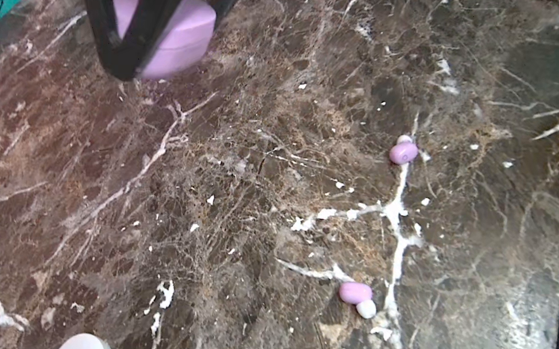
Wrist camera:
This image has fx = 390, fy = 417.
Can you tell me whether the spot at pixel (x=183, y=43) or the spot at pixel (x=225, y=57) is closer to the camera?
1) the spot at pixel (x=225, y=57) 2) the spot at pixel (x=183, y=43)
Answer:
2)
Which has the larger depth value, the spot at pixel (x=103, y=40) or the spot at pixel (x=501, y=211)?
1) the spot at pixel (x=501, y=211) 2) the spot at pixel (x=103, y=40)
Answer:
1)
Can you tell me whether the spot at pixel (x=380, y=141) or the spot at pixel (x=517, y=345) is closer to the camera?
1) the spot at pixel (x=380, y=141) 2) the spot at pixel (x=517, y=345)
Answer:
2)
What's the camera depth reading for the spot at pixel (x=229, y=237)?
1) 105.0 centimetres 2) 58.1 centimetres 3) 189.8 centimetres 4) 32.1 centimetres
Answer:
4)
What is the true 3D distance from the spot at pixel (x=229, y=237) to the spot at pixel (x=501, y=211)?
1) 20.8 centimetres 2) 10.1 centimetres 3) 4.9 centimetres 4) 42.9 centimetres
Answer:
1)
